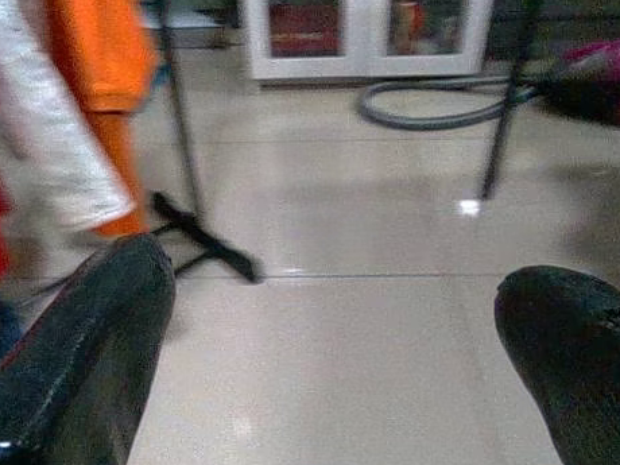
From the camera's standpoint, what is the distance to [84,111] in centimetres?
65.0

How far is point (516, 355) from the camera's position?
0.320 ft

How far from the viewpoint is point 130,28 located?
0.675 metres

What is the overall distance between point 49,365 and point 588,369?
7.0cm

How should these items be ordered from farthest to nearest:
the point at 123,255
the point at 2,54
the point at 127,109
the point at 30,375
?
the point at 127,109 → the point at 2,54 → the point at 123,255 → the point at 30,375

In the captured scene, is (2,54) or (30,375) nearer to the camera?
(30,375)

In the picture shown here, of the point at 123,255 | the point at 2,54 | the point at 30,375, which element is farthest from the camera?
the point at 2,54

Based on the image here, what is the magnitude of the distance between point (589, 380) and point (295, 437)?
821 millimetres

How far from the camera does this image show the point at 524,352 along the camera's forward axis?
0.094 meters

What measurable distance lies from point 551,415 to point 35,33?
0.687m

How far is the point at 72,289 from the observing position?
0.075 m

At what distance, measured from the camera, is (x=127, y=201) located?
70.0cm

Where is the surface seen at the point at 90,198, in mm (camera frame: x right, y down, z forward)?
(-265, -41, 650)

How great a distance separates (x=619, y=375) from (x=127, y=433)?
0.070 metres

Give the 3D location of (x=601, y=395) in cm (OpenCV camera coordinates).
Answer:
(3.9, 2.2, 7.3)

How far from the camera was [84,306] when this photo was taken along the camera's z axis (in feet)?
0.233

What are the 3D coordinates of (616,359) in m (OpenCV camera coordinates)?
(0.040, 0.016, 0.071)

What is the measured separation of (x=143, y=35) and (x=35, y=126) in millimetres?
195

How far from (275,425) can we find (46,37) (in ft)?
2.074

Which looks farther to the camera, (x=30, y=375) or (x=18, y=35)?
(x=18, y=35)

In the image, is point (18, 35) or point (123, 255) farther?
point (18, 35)

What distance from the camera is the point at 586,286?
0.083m

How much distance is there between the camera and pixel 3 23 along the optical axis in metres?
0.563
